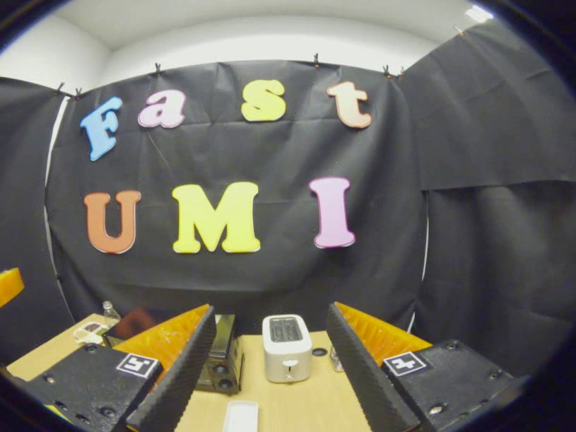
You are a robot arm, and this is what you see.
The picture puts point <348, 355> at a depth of 0.095 meters.
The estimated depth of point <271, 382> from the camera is 0.480 meters.
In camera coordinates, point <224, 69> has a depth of 0.853 meters.
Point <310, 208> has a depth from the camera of 0.855 meters.
